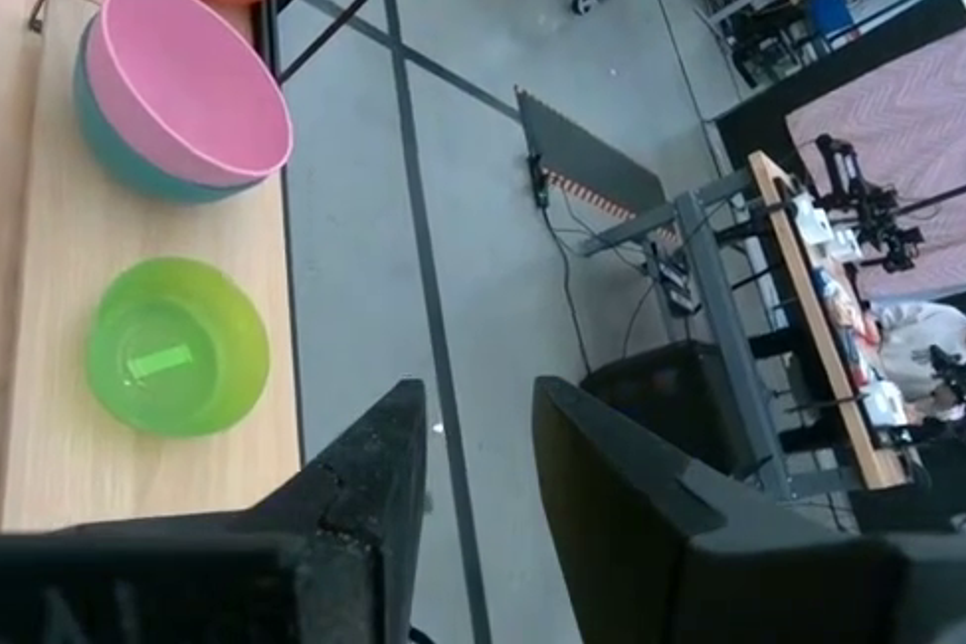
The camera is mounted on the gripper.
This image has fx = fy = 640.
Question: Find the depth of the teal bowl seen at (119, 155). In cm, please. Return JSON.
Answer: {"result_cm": 41.3}

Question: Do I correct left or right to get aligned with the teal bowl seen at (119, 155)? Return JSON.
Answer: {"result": "left"}

